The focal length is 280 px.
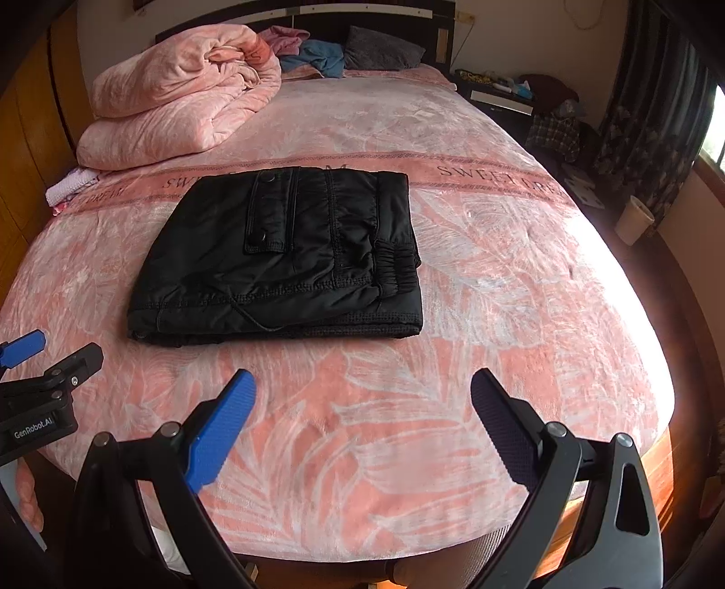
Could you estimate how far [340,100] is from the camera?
0.765 meters

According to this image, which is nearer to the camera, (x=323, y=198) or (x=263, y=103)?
(x=323, y=198)

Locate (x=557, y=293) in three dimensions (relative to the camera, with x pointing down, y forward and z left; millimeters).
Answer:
(-5, 328, -275)

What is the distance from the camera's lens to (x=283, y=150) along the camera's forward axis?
1.752 feet

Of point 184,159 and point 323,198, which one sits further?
point 184,159

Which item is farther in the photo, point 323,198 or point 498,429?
point 323,198

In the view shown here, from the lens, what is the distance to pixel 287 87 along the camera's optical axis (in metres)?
0.937

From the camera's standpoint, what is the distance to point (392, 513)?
0.181m

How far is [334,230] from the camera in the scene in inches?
10.46

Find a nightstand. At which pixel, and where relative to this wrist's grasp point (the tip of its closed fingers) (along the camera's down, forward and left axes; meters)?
[503,98], offset (-1.224, 1.055, -0.830)

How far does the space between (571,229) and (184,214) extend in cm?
65.1

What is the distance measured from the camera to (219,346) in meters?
0.274

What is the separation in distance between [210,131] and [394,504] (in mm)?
812

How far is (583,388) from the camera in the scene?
240mm

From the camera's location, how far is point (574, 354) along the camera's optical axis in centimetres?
26.9

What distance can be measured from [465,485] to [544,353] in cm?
17.8

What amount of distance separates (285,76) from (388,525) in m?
1.587

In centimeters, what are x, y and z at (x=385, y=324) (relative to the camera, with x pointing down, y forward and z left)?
(2.6, 26.6, -2.0)

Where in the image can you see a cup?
(635, 218)
